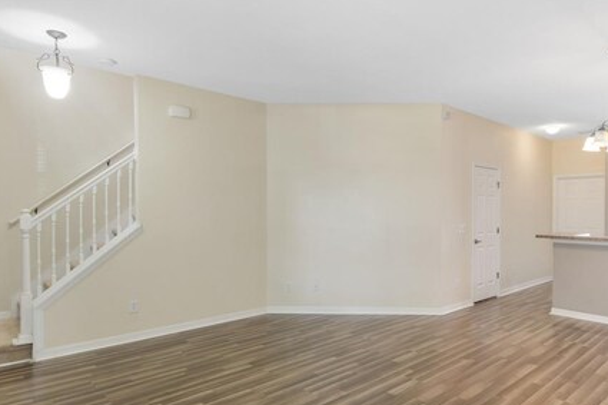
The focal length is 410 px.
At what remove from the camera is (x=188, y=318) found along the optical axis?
5.09 meters

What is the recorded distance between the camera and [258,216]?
576 cm

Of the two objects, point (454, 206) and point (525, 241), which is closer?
point (454, 206)

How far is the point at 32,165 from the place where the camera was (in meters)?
5.11

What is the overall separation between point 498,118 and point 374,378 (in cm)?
476

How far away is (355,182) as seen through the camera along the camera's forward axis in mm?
5667

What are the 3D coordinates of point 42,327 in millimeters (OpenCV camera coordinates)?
(-2428, 1182, 4109)

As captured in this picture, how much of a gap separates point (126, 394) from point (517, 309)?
4.97 meters

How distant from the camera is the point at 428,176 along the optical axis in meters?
5.52

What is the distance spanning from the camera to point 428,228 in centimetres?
549

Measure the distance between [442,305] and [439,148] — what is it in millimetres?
2168

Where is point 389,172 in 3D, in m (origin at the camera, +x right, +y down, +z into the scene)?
(1.20, -0.41, 5.61)

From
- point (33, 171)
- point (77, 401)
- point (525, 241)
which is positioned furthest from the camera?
point (525, 241)

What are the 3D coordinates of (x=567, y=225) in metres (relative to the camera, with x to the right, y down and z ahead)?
(5.27, 0.46, 7.70)

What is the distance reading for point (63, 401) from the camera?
3.17 metres

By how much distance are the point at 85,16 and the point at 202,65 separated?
1.16 meters

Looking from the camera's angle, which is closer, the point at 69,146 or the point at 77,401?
the point at 77,401

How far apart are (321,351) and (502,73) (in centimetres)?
349

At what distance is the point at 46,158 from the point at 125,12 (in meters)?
2.61

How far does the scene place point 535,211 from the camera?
24.7 feet

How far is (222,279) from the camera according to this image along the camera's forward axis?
212 inches

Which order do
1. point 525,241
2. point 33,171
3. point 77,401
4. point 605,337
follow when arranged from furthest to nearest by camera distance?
point 525,241
point 33,171
point 605,337
point 77,401

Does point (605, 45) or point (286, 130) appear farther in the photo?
point (286, 130)
